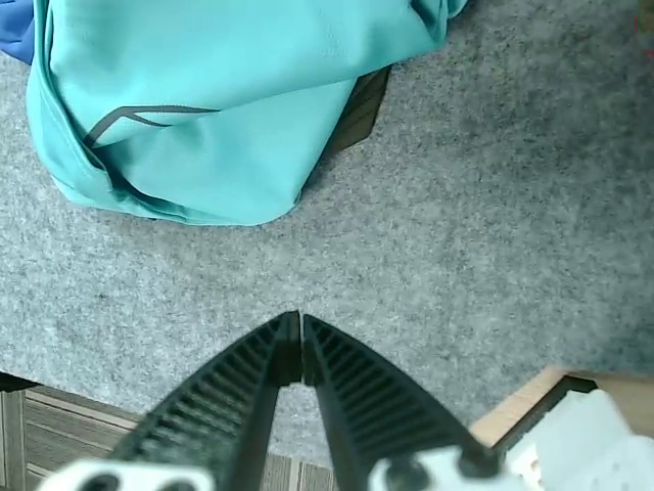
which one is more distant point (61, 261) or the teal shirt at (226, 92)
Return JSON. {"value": "point (61, 261)"}
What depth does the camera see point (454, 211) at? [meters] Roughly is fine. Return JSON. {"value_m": 0.23}
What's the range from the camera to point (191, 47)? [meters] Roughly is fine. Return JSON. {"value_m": 0.18}
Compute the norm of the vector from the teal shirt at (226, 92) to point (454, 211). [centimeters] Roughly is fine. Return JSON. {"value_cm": 12}
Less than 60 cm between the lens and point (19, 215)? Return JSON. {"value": true}
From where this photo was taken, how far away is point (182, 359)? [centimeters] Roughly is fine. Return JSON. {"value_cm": 29}
